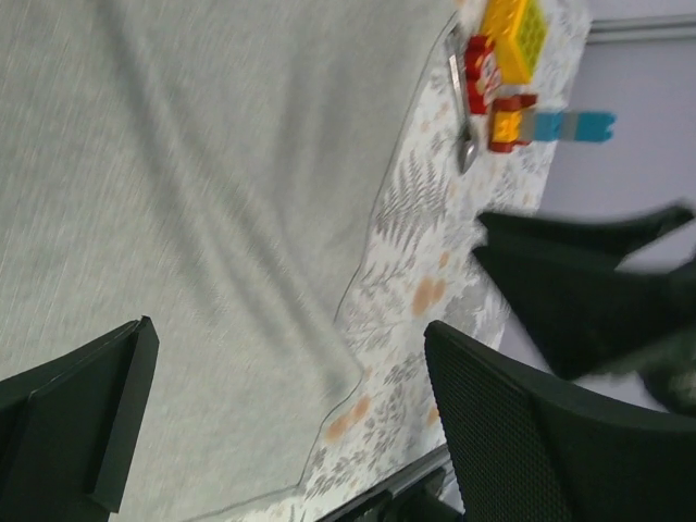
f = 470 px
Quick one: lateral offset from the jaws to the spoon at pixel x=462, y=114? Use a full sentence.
Taken left-right from the claw, the spoon at pixel x=462, y=114 is located 177 mm to the right.
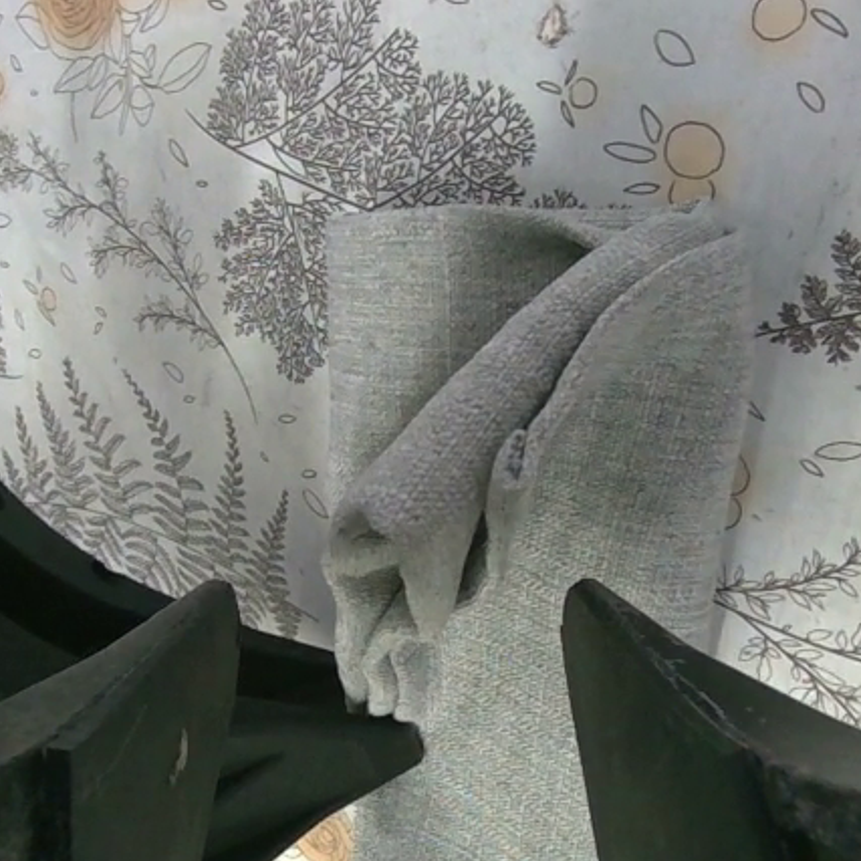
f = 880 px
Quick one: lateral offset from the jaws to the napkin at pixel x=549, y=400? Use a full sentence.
Taken left-right from the claw, the napkin at pixel x=549, y=400 is located 25 mm to the right.
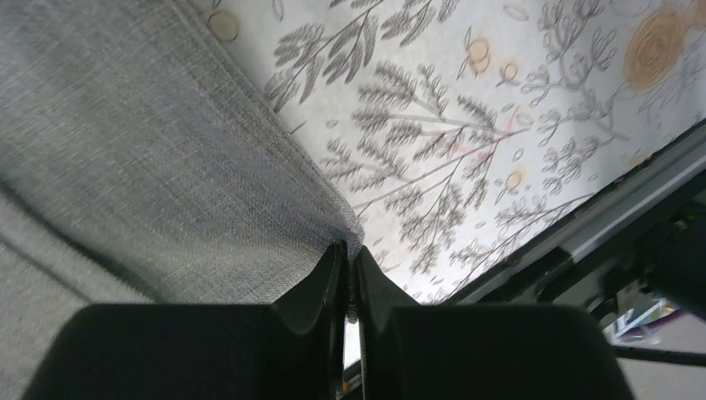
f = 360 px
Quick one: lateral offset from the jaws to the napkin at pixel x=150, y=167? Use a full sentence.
Taken left-right from the claw, the napkin at pixel x=150, y=167 is located 69 mm to the left.
